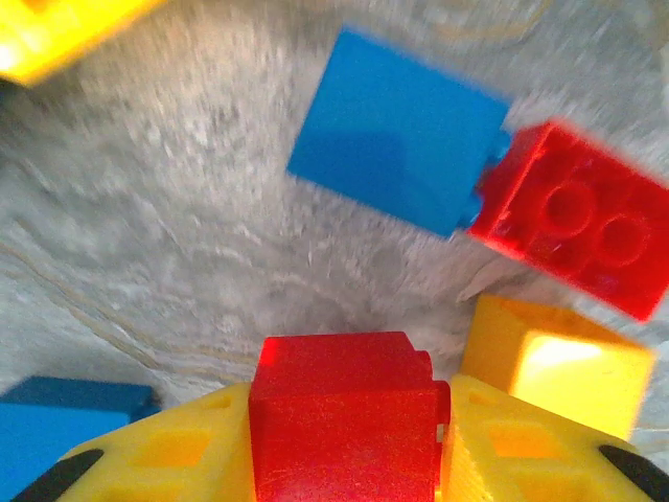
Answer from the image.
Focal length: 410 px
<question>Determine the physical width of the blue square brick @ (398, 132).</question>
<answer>3.8 cm</answer>
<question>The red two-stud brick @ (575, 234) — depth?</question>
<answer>10.0 cm</answer>
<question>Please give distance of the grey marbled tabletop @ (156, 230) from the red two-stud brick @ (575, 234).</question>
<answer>11.3 cm</answer>
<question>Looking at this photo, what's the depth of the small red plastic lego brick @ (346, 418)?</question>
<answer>8.2 cm</answer>
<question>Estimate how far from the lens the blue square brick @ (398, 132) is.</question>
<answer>8.5 cm</answer>
